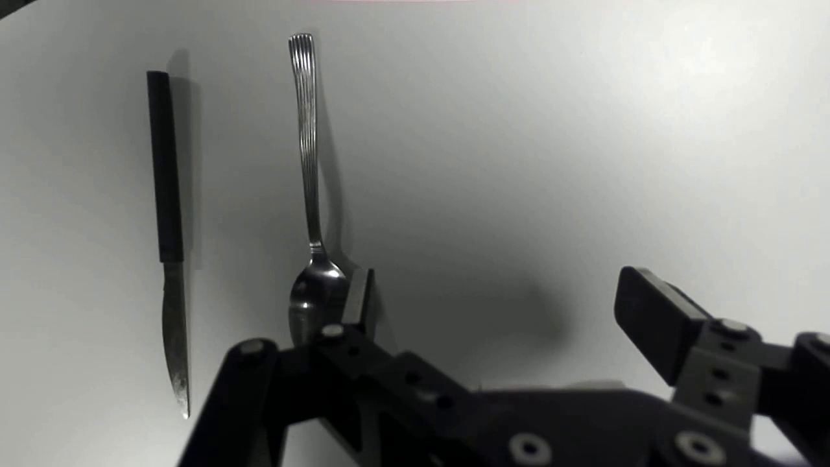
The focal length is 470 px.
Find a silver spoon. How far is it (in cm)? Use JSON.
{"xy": [308, 142], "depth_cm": 26.0}
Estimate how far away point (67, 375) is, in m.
0.332
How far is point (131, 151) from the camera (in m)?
0.288
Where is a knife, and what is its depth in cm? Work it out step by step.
Position in the image: (166, 175)
Opposite edges: (159, 71), (180, 405)
Size in pixels = √((180 - 159)² + (405 - 71)²) = 335 px
Actual size ≈ 20.9 cm
Depth = focal length × actual size / size in pixels = 470 × 20.9 / 335 = 29.3 cm
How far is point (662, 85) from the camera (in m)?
0.217
